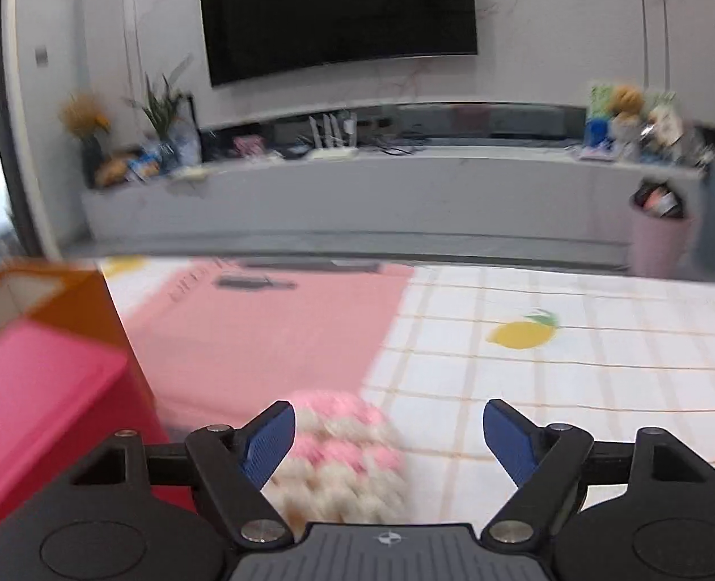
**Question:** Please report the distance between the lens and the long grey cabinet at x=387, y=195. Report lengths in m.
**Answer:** 1.562 m

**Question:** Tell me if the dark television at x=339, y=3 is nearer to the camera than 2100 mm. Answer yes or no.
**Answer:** yes

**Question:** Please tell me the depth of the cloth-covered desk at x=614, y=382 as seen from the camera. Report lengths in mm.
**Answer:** 258 mm

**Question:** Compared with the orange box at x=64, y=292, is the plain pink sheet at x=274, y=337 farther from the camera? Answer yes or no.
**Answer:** yes

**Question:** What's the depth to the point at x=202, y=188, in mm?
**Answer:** 1818 mm

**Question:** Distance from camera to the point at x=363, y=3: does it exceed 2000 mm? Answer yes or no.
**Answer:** no

